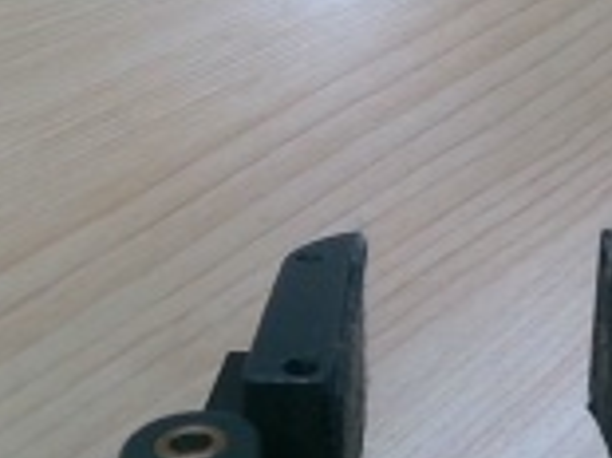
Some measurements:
What's the depth of the point at (92,76) in this frame? Answer in a sentence.
=> The distance from the camera to the point at (92,76) comes out to 24.6 centimeters.
Estimate the distance that separates the point at (69,234) and the point at (92,76). Answer in a sentence.
=> The 3D distance between the point at (69,234) and the point at (92,76) comes to 5.5 centimeters.
Is the point at (566,124) more than 9.3 centimeters from where the picture was taken? Write 1 for yes and 0 for no.
=> 1
Where along the depth axis is the point at (278,152), counting from the camera? Answer in a sentence.
=> The point at (278,152) lies at roughly 22.4 centimeters from the camera.
For this image, determine the depth of the point at (223,246). Answer in a sentence.
=> The distance between the lens and the point at (223,246) is 20.7 centimeters.
How far apart, point to point, are the point at (223,246) and the point at (333,183)? Answer in a sentence.
=> In the real scene, the point at (223,246) and the point at (333,183) are separated by 3.2 centimeters, point to point.
